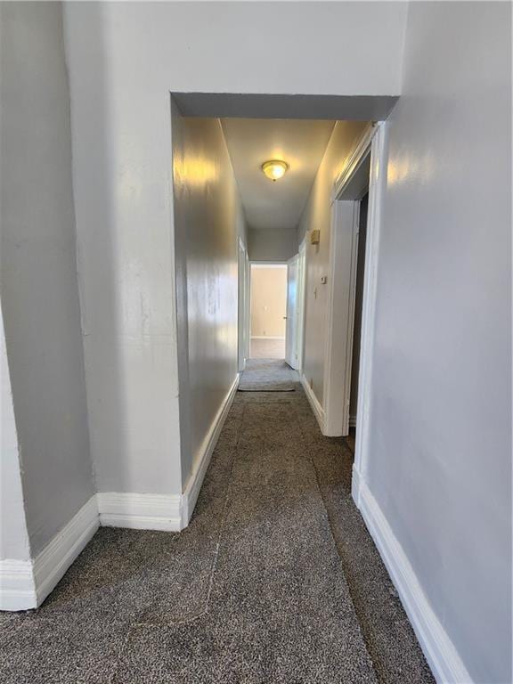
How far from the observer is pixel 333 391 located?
238 centimetres

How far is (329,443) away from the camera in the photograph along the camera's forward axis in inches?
91.7

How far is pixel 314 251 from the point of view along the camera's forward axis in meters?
3.27

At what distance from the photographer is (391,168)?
4.21ft

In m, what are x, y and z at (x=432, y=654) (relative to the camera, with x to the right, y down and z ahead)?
(0.52, 0.92, 0.87)

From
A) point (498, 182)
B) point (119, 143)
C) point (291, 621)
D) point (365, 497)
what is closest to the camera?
point (498, 182)

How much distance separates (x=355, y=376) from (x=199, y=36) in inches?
92.9

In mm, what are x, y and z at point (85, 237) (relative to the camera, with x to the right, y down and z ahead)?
(-731, -449, 1270)

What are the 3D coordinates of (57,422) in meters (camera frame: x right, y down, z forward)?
(-0.79, 0.32, 1.17)

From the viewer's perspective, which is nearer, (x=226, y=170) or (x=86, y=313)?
(x=86, y=313)

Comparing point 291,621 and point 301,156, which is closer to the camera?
point 291,621

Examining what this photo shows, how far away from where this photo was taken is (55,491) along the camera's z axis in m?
1.16

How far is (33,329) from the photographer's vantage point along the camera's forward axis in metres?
1.04

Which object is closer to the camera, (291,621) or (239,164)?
(291,621)

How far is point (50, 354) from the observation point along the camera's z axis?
1.13 meters

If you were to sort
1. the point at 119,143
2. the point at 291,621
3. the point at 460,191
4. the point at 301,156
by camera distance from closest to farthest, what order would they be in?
the point at 460,191
the point at 291,621
the point at 119,143
the point at 301,156

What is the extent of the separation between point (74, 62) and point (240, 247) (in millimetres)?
3080

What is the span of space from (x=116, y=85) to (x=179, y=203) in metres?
0.49

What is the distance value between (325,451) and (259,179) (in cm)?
303

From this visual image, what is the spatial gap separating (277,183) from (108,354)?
308 cm

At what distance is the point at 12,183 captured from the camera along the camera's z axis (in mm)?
949

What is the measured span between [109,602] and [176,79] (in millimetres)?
2006

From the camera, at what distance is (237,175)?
3369 millimetres
